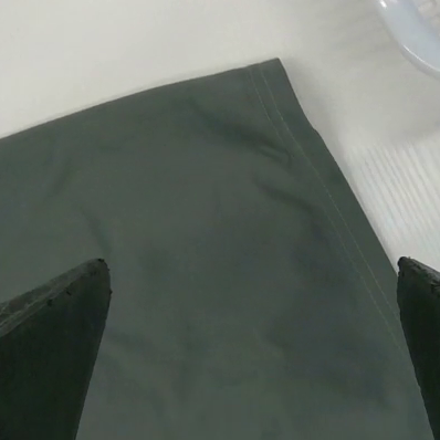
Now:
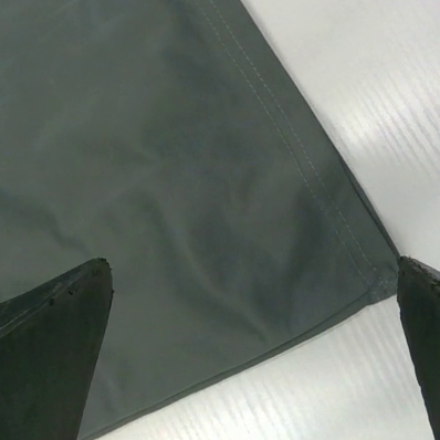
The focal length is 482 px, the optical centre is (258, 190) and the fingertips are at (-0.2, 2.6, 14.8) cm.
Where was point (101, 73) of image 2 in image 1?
[230, 263]
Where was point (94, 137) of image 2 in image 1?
[217, 319]
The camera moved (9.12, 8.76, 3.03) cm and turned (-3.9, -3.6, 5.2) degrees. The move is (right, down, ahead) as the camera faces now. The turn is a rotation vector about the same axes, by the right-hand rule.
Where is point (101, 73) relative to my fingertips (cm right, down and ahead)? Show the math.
In image 1: (230, 263)
Lens distortion: small
Corrected for the turn = (230, 263) rotated by (3.9, 3.6, -5.2) degrees = (266, 231)
Shift in x = 266 − 101 = 165 px
Pixels from centre = 266 − 258 = 8 px
Depth = (focal length × move right − pixels from centre × move ahead) / shift = (482 × 9.12 − 8 × 3.03) / 165 = (4395.84 − 24.24) / 165 = 4371.6 / 165 = 26.5 cm
Right of the camera = (x − centre x) × depth / focal length = (101 − 258) × 26.5 / 482 = -8.6 cm
Down from the camera = (y − centre y) × depth / focal length = (73 − 190) × 26.5 / 482 = -6.4 cm
Offset = (right, down, depth) − fingertips = (-8.6, -6.4, 26.5) − (-0.2, 2.6, 14.8) = (-8.4, -9.0, 11.7) cm
Is that point where the fingertips would close? no
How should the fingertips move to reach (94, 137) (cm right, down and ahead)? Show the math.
In image 1: (217, 319)
Lens distortion: small
Corrected for the turn = (217, 319) rotated by (3.9, 3.6, -5.2) degrees = (258, 286)
Shift in x = 258 − 94 = 164 px
Pixels from centre = 258 − 258 = 0 px
Depth = (focal length × move right − pixels from centre × move ahead) / shift = (482 × 9.12 − 0 × 3.03) / 164 = (4395.84 − 0) / 164 = 4395.84 / 164 = 26.8 cm
Right of the camera = (x − centre x) × depth / focal length = (94 − 258) × 26.8 / 482 = -9.1 cm
Down from the camera = (y − centre y) × depth / focal length = (137 − 190) × 26.8 / 482 = -2.9 cm
Offset = (right, down, depth) − fingertips = (-9.1, -2.9, 26.8) − (-0.2, 2.6, 14.8) = (-8.9, -5.5, 12.0) cm
Is that point where the fingertips would close? no
